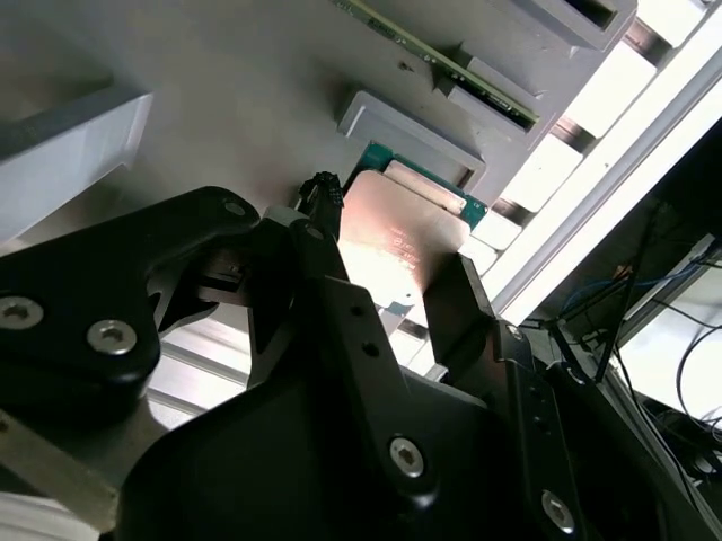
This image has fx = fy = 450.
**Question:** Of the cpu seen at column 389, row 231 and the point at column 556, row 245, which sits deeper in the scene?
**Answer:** The point at column 556, row 245.

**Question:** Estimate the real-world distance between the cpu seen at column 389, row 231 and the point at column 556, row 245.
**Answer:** About 10.4 cm.

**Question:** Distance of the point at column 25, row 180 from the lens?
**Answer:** About 11.5 cm.

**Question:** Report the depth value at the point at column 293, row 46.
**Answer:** About 16.1 cm.

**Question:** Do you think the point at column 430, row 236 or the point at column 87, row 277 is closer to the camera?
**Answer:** The point at column 87, row 277.

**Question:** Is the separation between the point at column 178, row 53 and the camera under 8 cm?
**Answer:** Nope.

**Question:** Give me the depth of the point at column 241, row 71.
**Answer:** About 16.5 cm.

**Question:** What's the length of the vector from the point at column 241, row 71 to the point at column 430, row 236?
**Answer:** About 9.3 cm.

